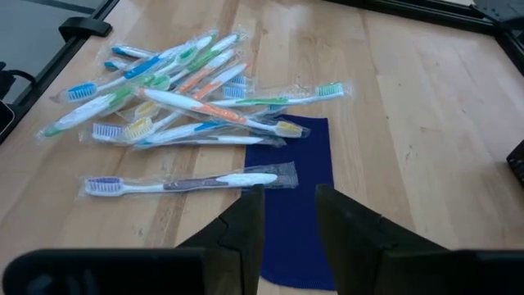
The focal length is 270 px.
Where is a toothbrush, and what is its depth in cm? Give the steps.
Location: (102, 187)
Opposite edges: (84, 187), (272, 182)
Span in pixels = √((272 − 84)² + (187 − 182)²) = 188 px
Actual span ≈ 17.1 cm
Distance from the camera = focal length × actual span / span in pixels = 270 × 17.1 / 188 = 24.6 cm
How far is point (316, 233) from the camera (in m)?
0.25
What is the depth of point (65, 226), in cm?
22.0
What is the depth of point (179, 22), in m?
0.41
